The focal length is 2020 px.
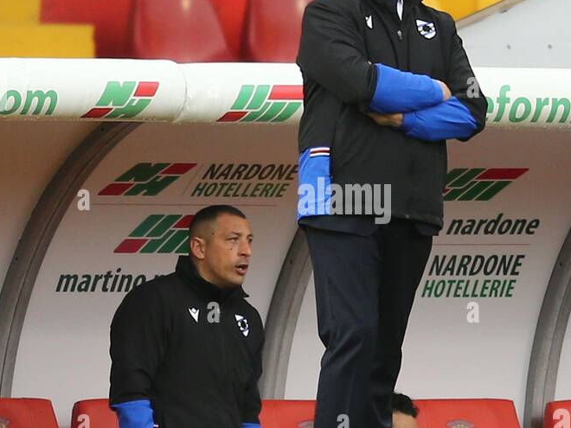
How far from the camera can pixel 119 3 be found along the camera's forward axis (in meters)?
12.6

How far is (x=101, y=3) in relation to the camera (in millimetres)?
12557

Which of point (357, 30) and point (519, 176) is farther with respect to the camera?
point (519, 176)

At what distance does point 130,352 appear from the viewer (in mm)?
6852

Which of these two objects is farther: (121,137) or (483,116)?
(121,137)

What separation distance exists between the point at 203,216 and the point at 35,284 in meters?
1.02

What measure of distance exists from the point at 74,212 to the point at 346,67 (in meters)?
2.57

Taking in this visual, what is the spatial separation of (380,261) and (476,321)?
2.78 m

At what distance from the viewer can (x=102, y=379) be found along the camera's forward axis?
26.0 ft

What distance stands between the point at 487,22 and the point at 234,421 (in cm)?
217

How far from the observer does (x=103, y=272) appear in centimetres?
791

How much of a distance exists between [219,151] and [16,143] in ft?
2.67

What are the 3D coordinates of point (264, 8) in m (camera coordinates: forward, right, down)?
(12.40, -0.13, -1.26)

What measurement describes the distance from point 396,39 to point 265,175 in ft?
7.64

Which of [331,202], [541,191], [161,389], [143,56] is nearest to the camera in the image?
[331,202]

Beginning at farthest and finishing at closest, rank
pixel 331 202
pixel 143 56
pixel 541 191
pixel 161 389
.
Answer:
pixel 143 56 > pixel 541 191 > pixel 161 389 > pixel 331 202

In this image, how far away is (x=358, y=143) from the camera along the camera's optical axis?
5550 mm

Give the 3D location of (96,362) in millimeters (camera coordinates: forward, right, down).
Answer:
(7928, -740, 583)

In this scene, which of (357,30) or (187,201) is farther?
(187,201)

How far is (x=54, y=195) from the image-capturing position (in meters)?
7.70

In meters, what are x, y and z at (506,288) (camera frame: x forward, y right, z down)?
(8.33, 0.91, 0.31)

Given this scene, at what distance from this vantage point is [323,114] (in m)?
5.59

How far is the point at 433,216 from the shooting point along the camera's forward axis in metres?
5.65
